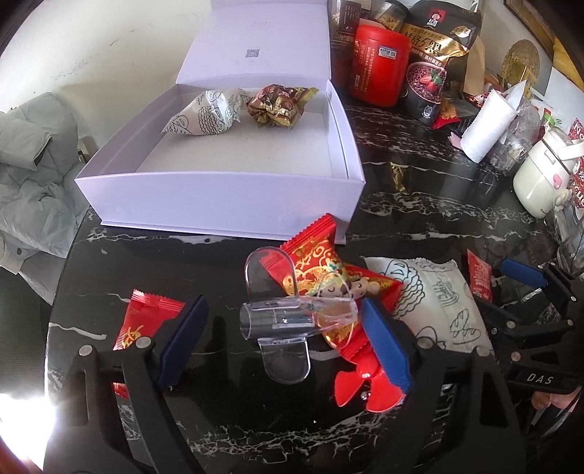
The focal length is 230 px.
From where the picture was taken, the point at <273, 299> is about 4.5 inches away.
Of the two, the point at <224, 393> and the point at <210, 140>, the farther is the point at <210, 140>.
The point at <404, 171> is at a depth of 8.8 inches.
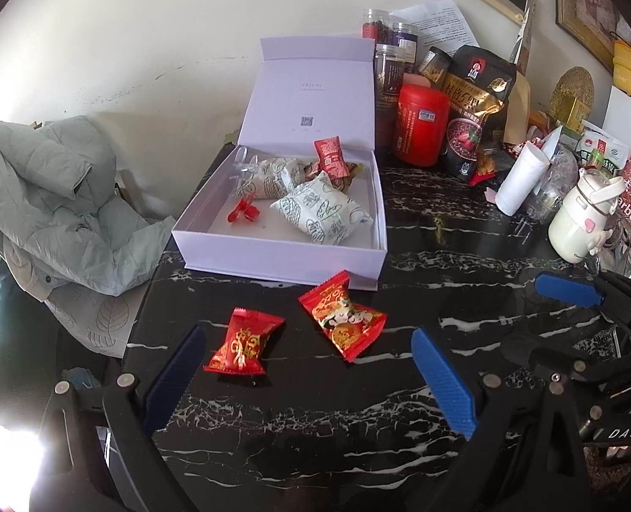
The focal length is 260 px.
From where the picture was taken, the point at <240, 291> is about 10.6 inches away.
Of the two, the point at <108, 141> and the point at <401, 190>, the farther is the point at <108, 141>.
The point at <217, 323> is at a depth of 9.5 inches.
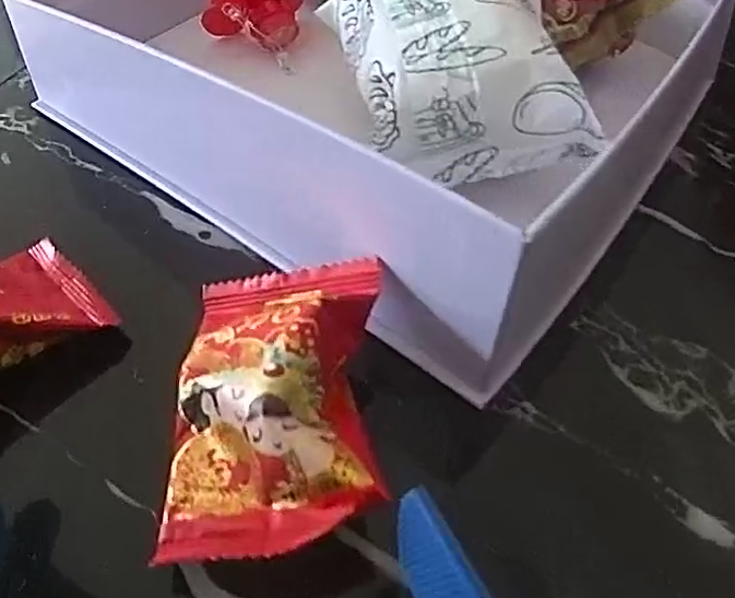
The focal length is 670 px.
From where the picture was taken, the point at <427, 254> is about 6.0 inches away.
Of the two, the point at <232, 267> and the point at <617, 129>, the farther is the point at <617, 129>.
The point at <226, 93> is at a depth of 6.5 inches.
